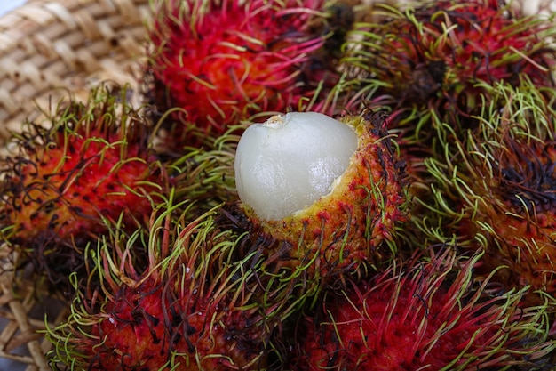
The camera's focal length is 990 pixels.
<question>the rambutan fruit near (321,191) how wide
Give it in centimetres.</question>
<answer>3.9 cm.</answer>
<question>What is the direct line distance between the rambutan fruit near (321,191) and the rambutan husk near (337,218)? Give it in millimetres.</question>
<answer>7 mm.</answer>
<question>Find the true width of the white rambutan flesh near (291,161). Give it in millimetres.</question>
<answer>28 mm.</answer>
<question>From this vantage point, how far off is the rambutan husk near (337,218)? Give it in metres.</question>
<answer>0.214 m.</answer>
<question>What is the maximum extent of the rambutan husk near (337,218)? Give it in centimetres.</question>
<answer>3.8 cm.</answer>
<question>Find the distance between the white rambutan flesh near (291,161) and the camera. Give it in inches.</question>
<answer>8.4 in.</answer>
